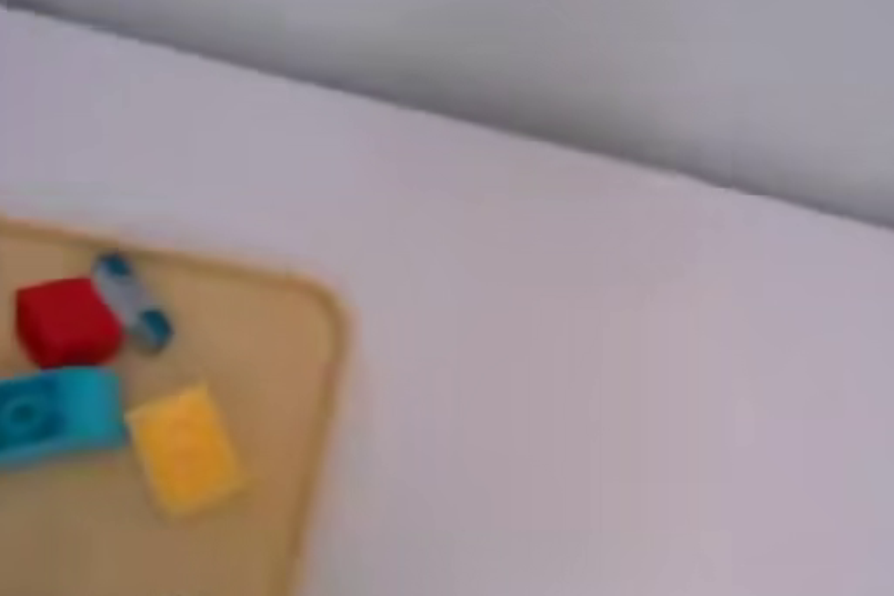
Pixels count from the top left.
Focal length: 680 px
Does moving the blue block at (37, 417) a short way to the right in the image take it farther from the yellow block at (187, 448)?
no

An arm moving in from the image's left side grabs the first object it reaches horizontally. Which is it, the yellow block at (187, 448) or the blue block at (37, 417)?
the blue block

